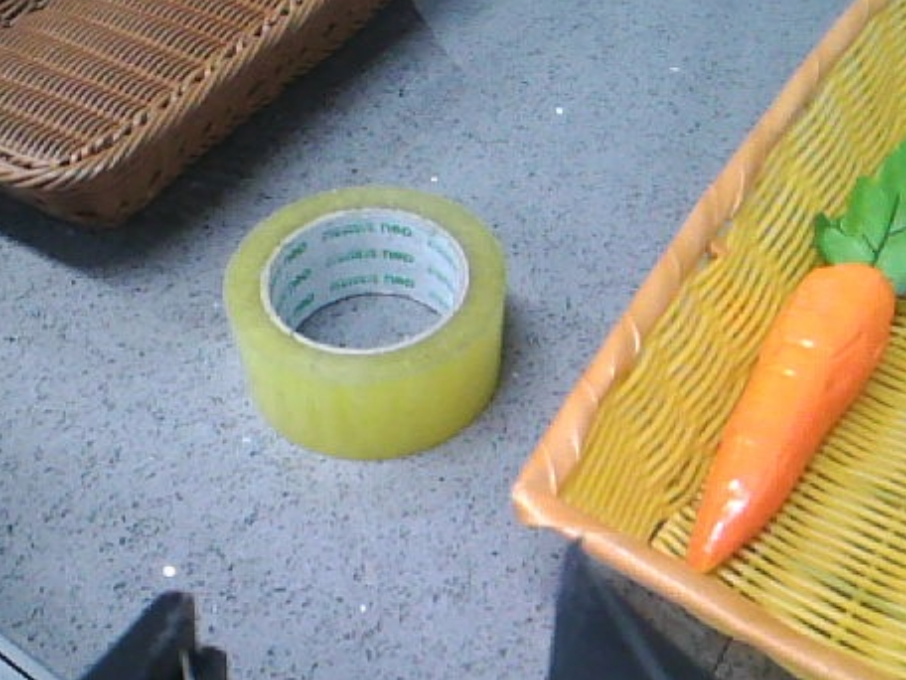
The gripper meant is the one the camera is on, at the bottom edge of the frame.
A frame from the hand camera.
What is the separation between the fingertips and the toy carrot located at (789,398)?
A: 17 centimetres
B: 27 centimetres
B

